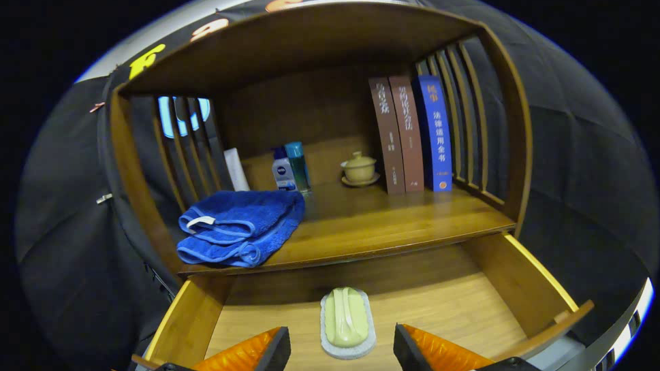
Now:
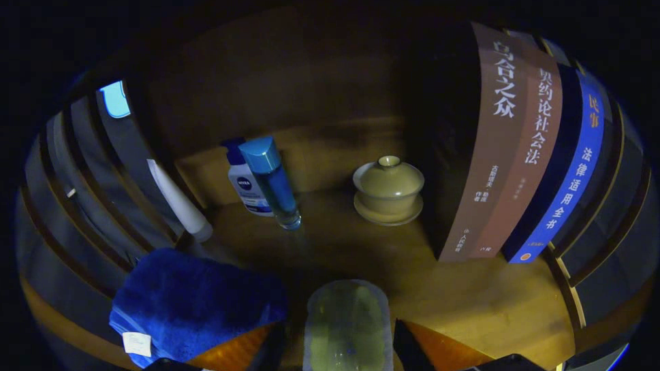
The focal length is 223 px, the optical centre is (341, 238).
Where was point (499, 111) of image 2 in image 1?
[383, 111]
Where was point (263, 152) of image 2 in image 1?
[296, 146]
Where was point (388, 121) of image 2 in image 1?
[357, 138]
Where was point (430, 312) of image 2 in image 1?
[383, 208]
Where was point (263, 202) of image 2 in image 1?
[291, 182]
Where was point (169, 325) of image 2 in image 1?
[235, 206]
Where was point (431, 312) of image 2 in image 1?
[383, 207]
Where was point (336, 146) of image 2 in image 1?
[331, 154]
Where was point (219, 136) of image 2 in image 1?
[266, 147]
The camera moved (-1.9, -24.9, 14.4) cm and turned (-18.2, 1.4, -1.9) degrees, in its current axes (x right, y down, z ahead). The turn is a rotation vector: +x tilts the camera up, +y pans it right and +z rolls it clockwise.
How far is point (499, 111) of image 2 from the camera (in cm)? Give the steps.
Match in image 1: (383, 111)
Lens distortion: too large to triangulate
Depth by eye ≈ 8.6 cm
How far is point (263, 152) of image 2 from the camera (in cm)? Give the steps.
Match in image 1: (296, 146)
Lens distortion: too large to triangulate
Depth by eye ≈ 18.5 cm
